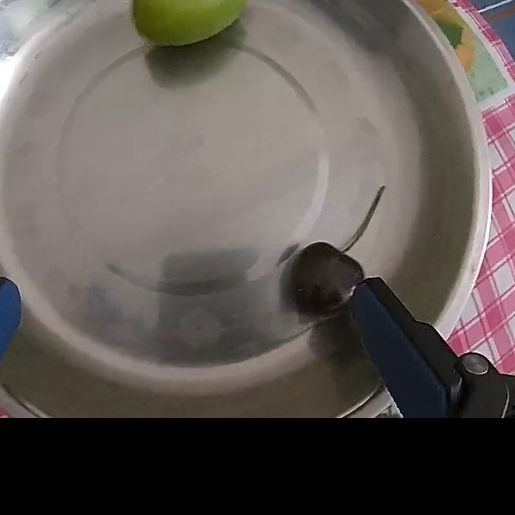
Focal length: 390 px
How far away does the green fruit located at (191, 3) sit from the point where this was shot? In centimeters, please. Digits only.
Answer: 13.4
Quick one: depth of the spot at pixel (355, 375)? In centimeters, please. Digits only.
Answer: 12.3
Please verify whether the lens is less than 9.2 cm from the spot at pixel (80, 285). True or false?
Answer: false
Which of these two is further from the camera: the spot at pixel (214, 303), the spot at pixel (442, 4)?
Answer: spot at pixel (442, 4)
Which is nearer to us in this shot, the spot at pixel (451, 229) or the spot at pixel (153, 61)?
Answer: spot at pixel (451, 229)
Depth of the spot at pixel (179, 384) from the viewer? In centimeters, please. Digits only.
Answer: 13.1
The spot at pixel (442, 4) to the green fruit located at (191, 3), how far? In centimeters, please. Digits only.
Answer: 14.9
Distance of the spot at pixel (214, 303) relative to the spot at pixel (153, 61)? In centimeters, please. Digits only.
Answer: 10.6
